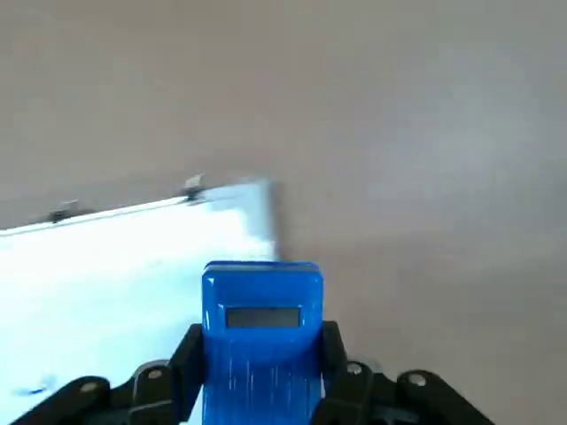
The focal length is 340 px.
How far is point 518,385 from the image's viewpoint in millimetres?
249

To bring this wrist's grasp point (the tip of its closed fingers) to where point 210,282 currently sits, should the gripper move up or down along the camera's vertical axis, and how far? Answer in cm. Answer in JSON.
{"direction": "up", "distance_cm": 2.7}

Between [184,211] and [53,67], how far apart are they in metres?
0.18

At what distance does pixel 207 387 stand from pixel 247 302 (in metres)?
0.04

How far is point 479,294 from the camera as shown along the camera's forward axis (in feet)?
0.83

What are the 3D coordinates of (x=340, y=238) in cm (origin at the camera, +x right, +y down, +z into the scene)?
(4.4, 1.9, 26.8)

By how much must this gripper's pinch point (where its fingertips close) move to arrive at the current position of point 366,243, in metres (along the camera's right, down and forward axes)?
(0.072, -0.032, 0.110)

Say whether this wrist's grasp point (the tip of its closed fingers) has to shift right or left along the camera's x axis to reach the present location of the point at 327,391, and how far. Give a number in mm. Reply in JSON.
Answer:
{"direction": "right", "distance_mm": 23}

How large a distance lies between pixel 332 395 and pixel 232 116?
23.6 centimetres

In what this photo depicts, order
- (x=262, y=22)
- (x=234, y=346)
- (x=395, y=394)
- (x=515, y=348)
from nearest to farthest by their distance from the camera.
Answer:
1. (x=395, y=394)
2. (x=234, y=346)
3. (x=515, y=348)
4. (x=262, y=22)

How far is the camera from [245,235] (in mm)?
268

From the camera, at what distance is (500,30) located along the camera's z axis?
25.3 centimetres

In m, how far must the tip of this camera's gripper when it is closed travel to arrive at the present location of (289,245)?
0.12

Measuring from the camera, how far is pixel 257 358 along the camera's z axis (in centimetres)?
14.0

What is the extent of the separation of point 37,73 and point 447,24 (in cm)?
35.0

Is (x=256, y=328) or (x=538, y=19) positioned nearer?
(x=256, y=328)

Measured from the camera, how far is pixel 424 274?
0.26m

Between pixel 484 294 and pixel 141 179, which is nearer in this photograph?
pixel 484 294

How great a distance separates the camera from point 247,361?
140mm

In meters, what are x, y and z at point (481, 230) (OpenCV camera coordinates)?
(0.146, 0.012, 0.254)

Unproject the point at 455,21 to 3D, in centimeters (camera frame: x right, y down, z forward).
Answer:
(13.0, -14.6, 25.7)

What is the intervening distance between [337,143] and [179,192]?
135 millimetres

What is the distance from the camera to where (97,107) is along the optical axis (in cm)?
29.7

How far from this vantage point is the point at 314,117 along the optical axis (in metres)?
0.27

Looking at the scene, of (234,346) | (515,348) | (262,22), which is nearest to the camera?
(234,346)

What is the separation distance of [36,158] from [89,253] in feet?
0.34

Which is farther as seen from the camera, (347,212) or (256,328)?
(347,212)
